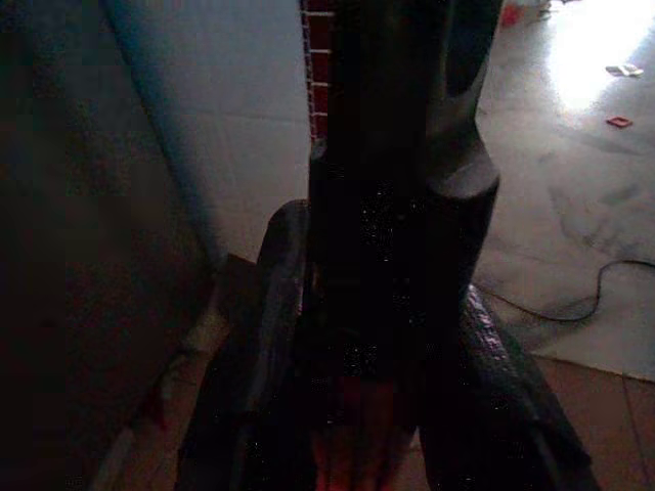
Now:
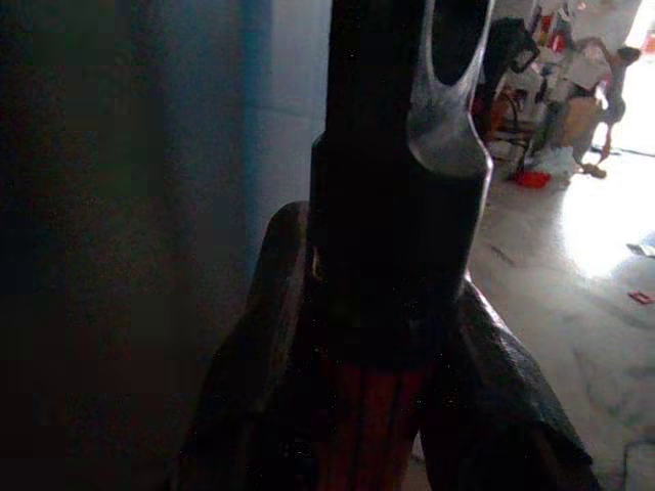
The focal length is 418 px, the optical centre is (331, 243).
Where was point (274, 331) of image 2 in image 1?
on the gripper
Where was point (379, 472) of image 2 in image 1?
on the gripper
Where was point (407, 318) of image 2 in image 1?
on the gripper
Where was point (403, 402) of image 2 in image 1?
on the gripper
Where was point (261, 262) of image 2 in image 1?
on the gripper
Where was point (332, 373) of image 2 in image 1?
on the gripper
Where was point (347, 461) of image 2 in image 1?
on the gripper
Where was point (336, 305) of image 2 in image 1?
on the gripper
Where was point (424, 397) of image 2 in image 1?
on the gripper
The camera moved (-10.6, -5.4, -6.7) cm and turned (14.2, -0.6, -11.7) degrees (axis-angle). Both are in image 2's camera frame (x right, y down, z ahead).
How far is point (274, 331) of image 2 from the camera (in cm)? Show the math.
Same point in image 1: it moves with the camera, so can't triangulate
Depth by eye ≈ 6.3 cm
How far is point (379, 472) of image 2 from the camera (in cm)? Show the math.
Same point in image 1: it moves with the camera, so can't triangulate
Depth by eye ≈ 7.4 cm
